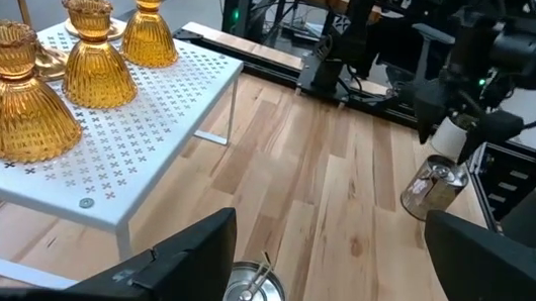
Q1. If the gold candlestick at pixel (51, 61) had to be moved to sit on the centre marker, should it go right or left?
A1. Right

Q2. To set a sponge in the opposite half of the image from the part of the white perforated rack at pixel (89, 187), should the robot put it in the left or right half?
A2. Right

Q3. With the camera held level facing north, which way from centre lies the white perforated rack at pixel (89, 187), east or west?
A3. West

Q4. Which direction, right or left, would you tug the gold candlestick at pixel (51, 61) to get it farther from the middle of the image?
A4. Left

